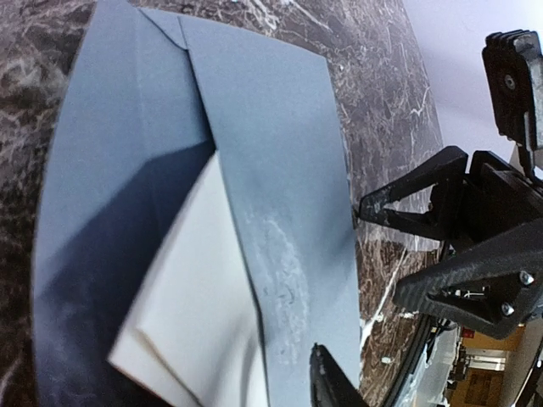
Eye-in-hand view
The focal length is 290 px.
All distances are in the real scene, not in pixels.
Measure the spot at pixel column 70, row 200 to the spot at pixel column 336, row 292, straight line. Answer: 0.132 m
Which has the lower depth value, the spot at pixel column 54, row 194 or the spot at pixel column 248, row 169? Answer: the spot at pixel column 54, row 194
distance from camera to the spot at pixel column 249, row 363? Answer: 0.097 m
